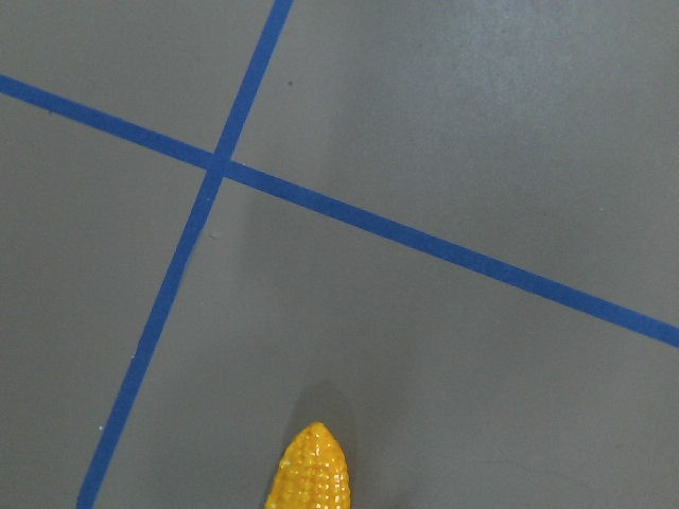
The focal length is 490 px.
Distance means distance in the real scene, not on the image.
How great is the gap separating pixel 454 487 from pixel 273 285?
5.69 inches

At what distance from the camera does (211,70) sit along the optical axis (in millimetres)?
272

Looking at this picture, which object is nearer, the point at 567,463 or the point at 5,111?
the point at 567,463

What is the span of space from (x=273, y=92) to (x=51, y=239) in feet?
0.490

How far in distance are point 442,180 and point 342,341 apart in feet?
0.337

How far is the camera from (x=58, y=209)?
0.275 m

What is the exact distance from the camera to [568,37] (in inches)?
10.30

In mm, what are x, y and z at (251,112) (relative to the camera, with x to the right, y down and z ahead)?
(-48, -77, 270)

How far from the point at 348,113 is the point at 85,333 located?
19.0 centimetres

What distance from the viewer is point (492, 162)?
0.861 feet

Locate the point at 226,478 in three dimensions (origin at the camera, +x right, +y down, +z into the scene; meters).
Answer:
(-0.062, 0.123, 0.266)

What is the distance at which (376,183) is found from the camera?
0.266m

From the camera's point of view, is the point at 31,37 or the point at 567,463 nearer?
the point at 567,463

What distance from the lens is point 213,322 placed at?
0.269 meters

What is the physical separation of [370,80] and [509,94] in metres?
0.075

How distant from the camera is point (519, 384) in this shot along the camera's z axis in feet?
0.850

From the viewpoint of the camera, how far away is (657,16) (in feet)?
0.851

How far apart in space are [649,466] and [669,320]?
0.252 ft

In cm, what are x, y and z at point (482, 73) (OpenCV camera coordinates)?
(7.7, -9.7, 26.4)

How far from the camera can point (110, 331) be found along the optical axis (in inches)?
10.69
